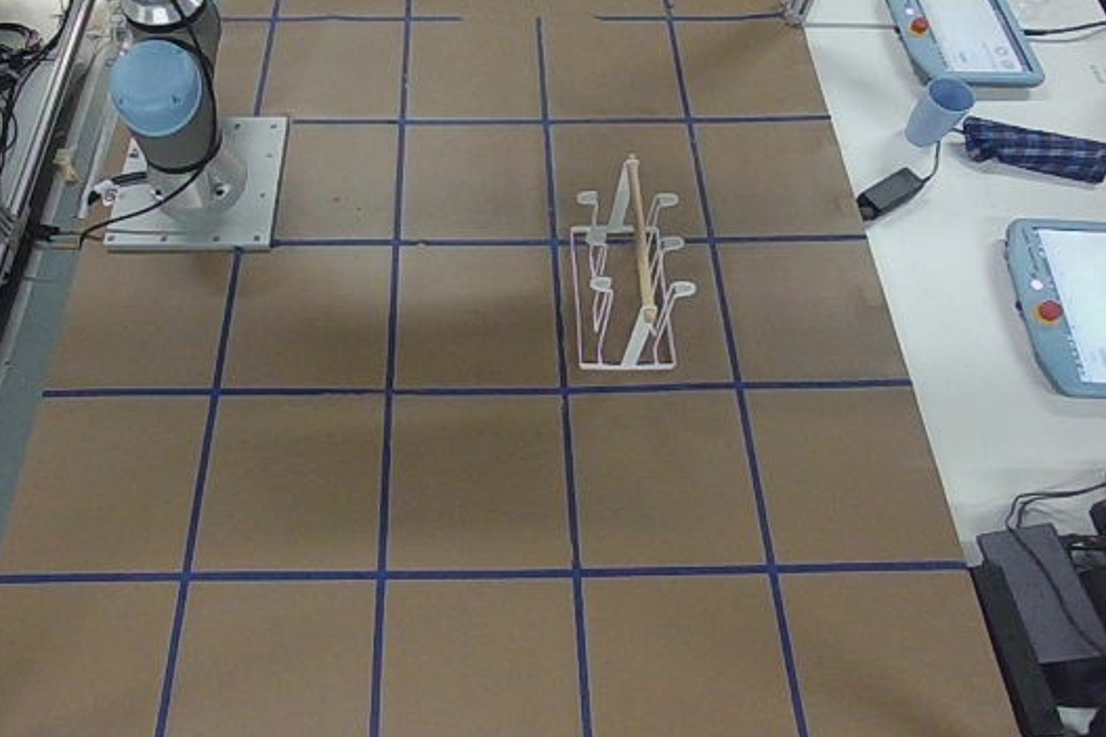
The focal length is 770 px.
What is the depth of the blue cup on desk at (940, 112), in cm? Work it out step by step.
Opposite edges: (923, 145), (958, 80)
Actual size: about 12.4 cm
Size in the image = sqrt((958 - 923)^2 + (145 - 80)^2) = 74 px
Distance from the camera = focal length * actual size / size in the image = 770 * 12.4 / 74 = 129.0 cm
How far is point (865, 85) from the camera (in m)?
1.44
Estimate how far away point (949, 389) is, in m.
1.14
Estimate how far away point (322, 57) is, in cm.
137.6
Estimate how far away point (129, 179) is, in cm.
122.2
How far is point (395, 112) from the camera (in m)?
1.31
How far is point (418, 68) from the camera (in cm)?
136.2
